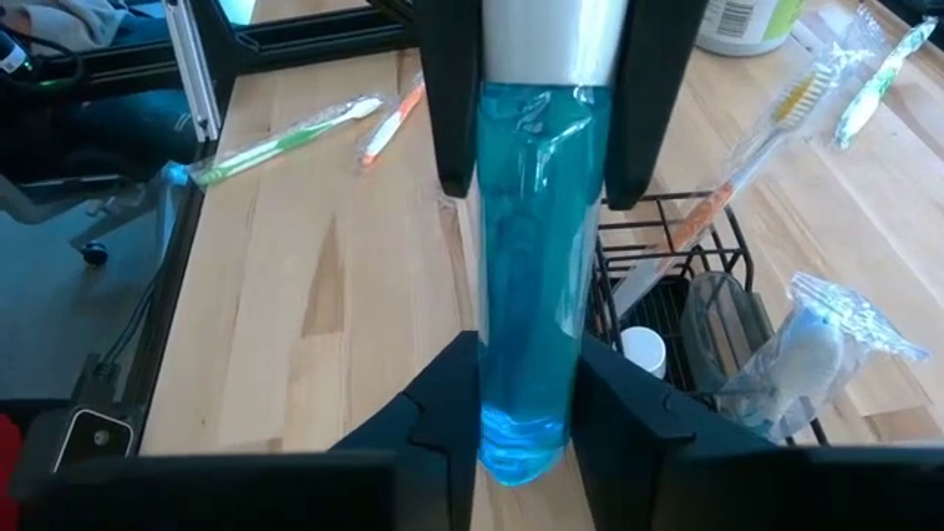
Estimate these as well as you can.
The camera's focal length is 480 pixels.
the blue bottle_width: 1.8 centimeters
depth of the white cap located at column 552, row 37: 6.3 centimeters
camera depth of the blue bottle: 6.7 centimeters
